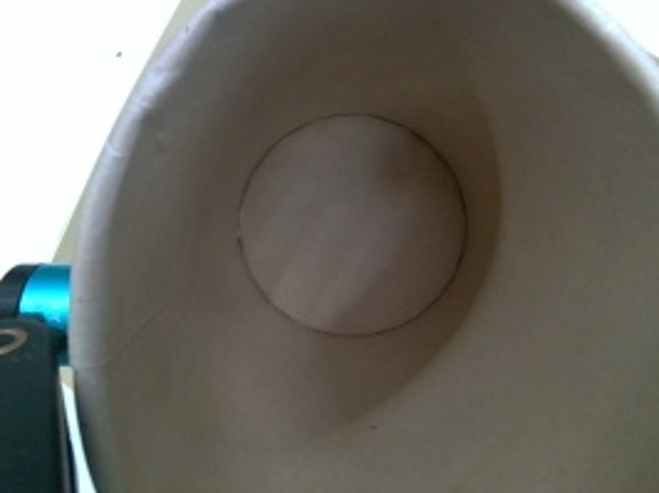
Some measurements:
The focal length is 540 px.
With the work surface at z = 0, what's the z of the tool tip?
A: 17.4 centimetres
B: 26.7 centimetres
A
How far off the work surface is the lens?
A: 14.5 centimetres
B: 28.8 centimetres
B
